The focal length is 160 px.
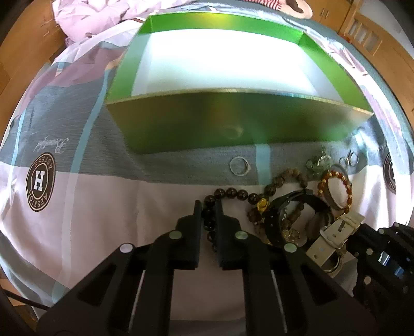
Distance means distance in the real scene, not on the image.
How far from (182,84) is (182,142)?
9.4cm

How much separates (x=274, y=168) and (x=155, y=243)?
0.126 meters

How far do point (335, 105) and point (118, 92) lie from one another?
175 millimetres

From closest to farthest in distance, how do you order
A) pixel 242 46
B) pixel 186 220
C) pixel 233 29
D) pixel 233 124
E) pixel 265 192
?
pixel 186 220, pixel 233 124, pixel 265 192, pixel 233 29, pixel 242 46

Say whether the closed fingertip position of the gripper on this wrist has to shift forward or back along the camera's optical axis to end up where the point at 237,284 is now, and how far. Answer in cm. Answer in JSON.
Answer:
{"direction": "back", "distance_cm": 2.4}

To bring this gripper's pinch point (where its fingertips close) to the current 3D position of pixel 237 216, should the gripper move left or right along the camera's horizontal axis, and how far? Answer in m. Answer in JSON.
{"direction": "right", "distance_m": 0.026}

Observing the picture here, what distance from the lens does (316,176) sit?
0.148 metres

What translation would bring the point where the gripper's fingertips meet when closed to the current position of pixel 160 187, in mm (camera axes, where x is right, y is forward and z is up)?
(-39, 2, 15)

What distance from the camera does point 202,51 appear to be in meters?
0.214

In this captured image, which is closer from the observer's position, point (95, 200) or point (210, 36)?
point (95, 200)

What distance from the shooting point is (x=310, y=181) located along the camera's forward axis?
0.474 ft

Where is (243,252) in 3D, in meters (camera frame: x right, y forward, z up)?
(0.018, 0.070, -0.044)

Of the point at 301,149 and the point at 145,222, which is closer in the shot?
the point at 145,222

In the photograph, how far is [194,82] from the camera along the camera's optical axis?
0.596 ft

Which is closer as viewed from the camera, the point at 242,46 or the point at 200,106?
the point at 200,106

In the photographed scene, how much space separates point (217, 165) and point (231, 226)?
2.57 inches

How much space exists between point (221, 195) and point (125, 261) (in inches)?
3.63

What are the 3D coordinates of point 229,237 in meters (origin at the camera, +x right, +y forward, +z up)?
(0.012, 0.080, -0.040)

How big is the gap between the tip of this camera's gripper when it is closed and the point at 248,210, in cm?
3.7

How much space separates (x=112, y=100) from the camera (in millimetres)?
77

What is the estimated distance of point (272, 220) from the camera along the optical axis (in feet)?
0.354

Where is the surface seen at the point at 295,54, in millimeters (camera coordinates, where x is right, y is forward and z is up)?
(177, 223, 220)

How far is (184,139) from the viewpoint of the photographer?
0.129m

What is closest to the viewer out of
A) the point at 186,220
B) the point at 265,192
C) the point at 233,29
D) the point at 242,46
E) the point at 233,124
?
the point at 186,220

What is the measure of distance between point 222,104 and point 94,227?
0.150m

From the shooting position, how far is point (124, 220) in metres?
0.119

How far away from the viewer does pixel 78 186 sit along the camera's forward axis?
12.5cm
